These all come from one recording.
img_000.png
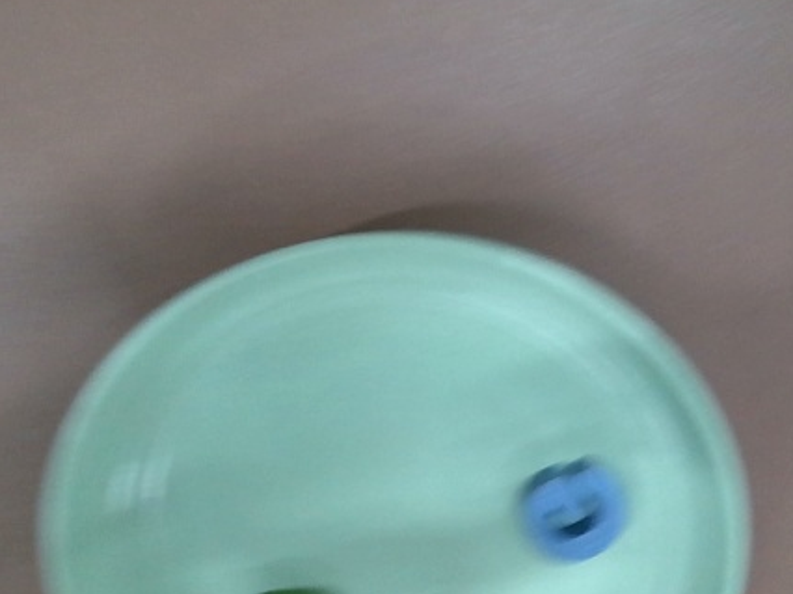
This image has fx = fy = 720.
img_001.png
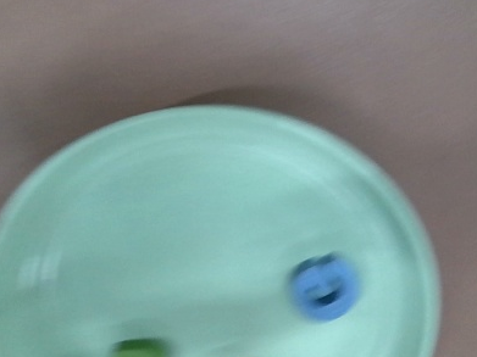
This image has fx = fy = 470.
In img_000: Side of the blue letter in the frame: right.
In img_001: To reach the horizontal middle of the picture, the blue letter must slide left.
